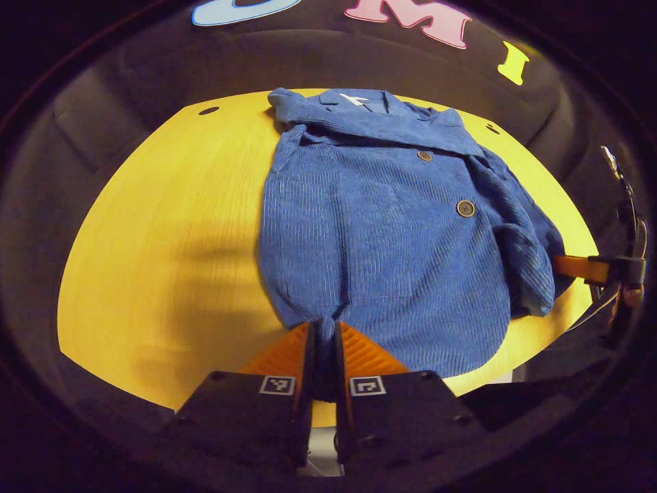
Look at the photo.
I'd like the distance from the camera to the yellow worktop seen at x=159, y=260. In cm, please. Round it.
About 15cm.

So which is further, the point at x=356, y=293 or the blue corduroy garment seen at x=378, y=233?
The blue corduroy garment seen at x=378, y=233 is further.

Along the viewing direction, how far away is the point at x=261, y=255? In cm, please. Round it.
I'd estimate 15cm.

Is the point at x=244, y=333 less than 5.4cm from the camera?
No

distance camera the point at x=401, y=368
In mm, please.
Estimated at 77mm.

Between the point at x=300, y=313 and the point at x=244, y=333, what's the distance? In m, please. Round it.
They're about 0.04m apart.

